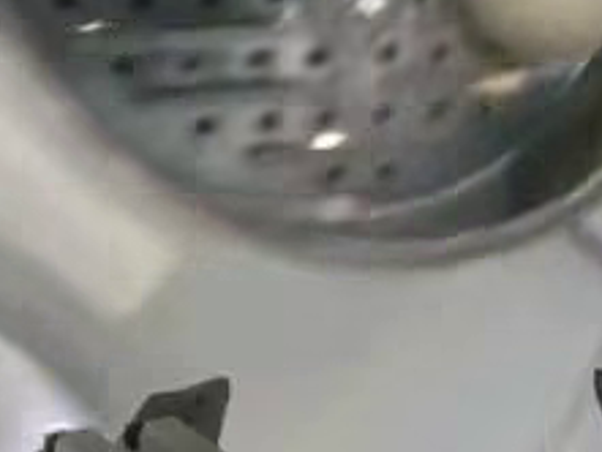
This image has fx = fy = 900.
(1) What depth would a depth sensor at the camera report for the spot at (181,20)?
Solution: Approximately 32.1 centimetres
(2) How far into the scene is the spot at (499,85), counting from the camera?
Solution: Approximately 36.0 centimetres
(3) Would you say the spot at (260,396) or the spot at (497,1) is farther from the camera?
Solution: The spot at (260,396)
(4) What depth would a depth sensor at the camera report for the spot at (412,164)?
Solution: Approximately 35.6 centimetres
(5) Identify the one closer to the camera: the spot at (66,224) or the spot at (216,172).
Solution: The spot at (66,224)
